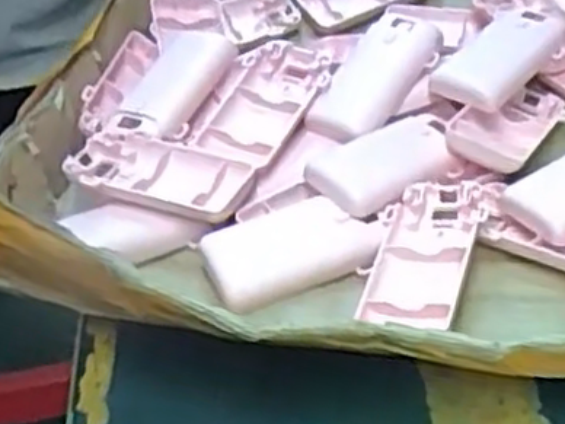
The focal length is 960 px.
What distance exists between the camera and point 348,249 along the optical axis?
46.5cm

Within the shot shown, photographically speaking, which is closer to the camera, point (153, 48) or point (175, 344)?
point (175, 344)

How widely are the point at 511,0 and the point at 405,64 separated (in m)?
0.120

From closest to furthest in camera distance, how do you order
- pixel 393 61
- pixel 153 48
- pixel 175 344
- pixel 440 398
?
pixel 440 398 < pixel 175 344 < pixel 393 61 < pixel 153 48

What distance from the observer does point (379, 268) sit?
45.4 centimetres

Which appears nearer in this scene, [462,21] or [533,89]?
[533,89]

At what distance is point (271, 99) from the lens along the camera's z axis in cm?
54.9

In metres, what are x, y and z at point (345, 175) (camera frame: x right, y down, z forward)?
(0.032, -0.018, 0.479)

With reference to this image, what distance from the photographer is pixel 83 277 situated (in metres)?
0.429

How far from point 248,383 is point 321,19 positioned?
0.295m

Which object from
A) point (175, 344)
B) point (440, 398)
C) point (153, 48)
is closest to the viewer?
point (440, 398)

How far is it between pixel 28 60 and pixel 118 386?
0.572 meters

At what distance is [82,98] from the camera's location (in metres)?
0.548

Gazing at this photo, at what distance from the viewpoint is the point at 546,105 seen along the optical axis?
1.812 feet

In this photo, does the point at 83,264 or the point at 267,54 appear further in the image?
the point at 267,54

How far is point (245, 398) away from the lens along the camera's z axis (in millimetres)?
434

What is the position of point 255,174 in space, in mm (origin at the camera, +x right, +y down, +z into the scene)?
(-14, -20, 512)

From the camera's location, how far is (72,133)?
1.758 ft

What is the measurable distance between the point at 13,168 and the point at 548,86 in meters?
0.304

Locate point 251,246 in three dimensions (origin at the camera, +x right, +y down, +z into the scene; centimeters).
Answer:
(-1.5, 1.7, 46.6)

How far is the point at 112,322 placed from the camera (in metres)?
0.466

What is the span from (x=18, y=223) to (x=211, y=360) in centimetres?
10.7
